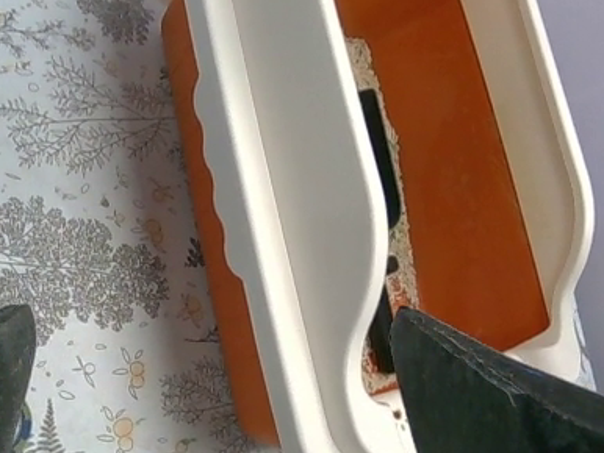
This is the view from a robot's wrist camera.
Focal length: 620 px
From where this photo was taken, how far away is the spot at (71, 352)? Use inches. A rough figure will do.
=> 14 inches
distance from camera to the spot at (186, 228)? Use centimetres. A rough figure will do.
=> 43 centimetres
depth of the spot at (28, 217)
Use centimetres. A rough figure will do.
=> 35 centimetres
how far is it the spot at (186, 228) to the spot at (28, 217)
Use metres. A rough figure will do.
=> 0.11 metres
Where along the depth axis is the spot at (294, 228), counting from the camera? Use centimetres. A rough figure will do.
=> 33 centimetres
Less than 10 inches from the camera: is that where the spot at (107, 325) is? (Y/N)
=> N
